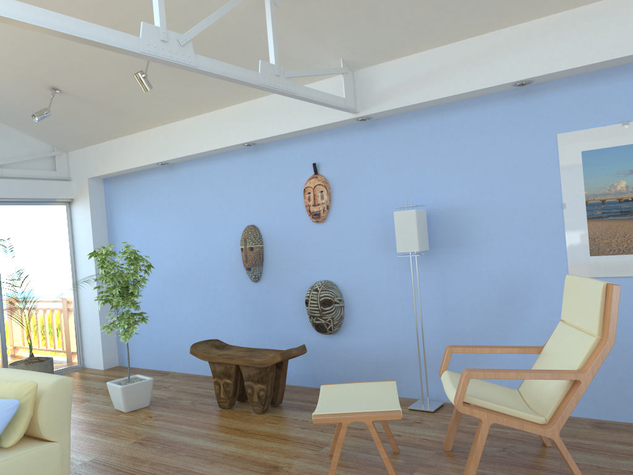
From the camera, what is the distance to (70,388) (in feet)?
10.2

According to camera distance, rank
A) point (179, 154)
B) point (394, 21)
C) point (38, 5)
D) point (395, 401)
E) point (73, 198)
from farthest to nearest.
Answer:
point (73, 198)
point (179, 154)
point (38, 5)
point (394, 21)
point (395, 401)

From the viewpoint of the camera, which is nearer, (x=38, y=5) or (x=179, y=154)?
(x=38, y=5)

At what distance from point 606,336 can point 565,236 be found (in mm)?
1098

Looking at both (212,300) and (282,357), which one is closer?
(282,357)

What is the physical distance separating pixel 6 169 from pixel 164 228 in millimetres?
1814

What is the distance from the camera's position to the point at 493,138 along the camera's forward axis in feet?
12.5

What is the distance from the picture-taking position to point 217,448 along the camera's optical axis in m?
3.57

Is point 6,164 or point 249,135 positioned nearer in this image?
point 249,135

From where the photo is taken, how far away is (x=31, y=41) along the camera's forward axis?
4381mm

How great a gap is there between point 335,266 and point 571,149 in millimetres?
2009

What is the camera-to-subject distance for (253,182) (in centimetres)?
509

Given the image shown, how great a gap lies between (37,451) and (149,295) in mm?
3212

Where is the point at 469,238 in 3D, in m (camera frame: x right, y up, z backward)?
(1.10, -0.01, -3.94)

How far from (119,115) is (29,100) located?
863 millimetres

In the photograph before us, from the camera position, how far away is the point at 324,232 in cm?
466

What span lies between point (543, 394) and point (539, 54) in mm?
2047

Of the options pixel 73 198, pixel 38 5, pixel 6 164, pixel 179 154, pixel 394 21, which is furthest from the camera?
pixel 73 198

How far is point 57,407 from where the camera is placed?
9.90 ft

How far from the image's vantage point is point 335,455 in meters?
2.71

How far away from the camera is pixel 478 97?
12.6 ft

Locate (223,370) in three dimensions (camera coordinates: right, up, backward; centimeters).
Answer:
(-74, -107, -439)

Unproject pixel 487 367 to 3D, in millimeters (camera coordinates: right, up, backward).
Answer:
(1218, -923, -3907)
